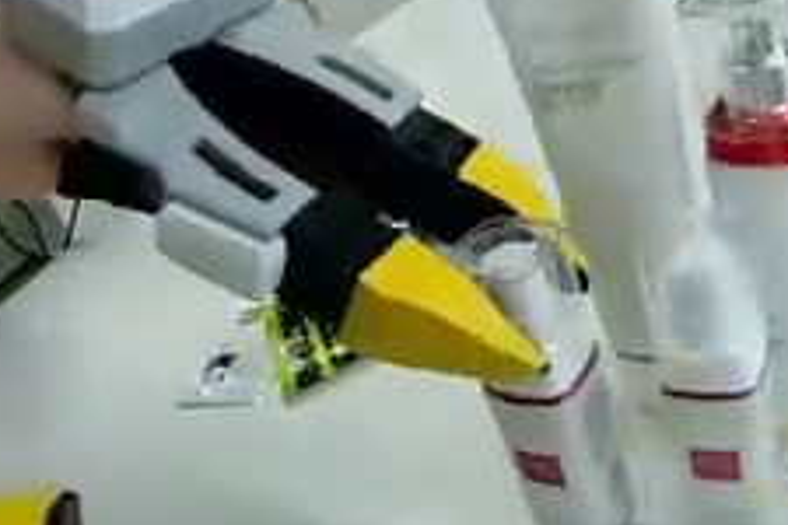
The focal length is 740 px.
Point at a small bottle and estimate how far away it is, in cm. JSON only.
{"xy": [555, 418], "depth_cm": 18.4}
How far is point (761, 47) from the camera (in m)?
0.187
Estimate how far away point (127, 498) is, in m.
0.334
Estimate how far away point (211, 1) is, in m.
0.190
